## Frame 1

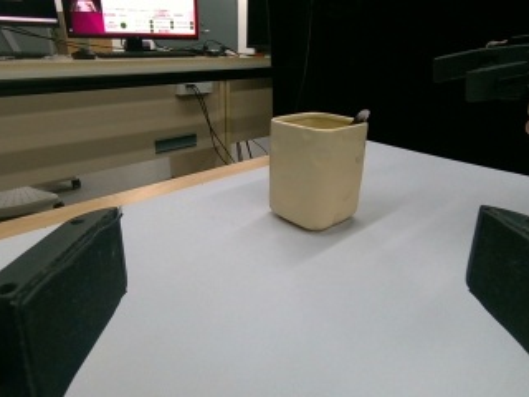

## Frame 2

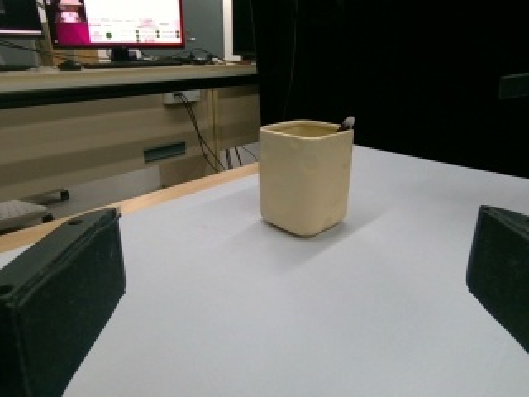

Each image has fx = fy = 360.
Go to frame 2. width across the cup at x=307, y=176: 3.8 inches
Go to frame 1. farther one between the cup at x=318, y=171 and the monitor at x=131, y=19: the monitor
